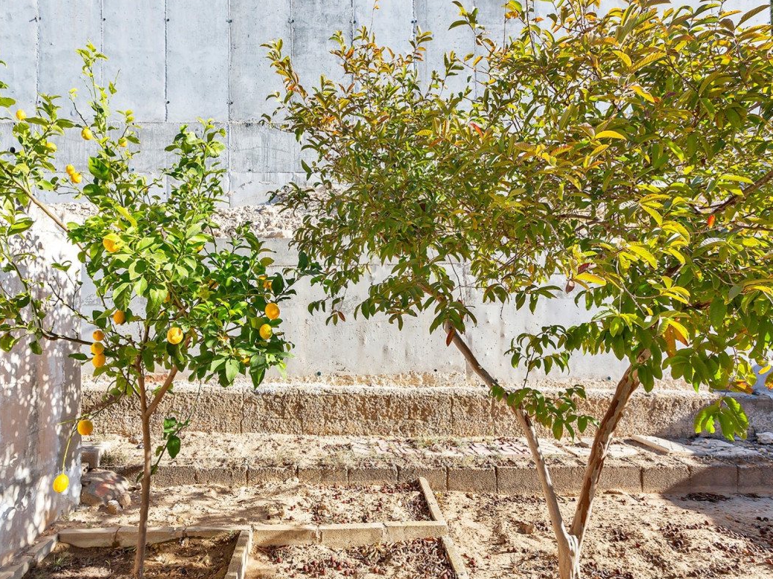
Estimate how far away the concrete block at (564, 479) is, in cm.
464.1
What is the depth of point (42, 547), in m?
2.957
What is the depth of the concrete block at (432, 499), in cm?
401.6
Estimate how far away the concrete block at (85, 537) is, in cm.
311.1
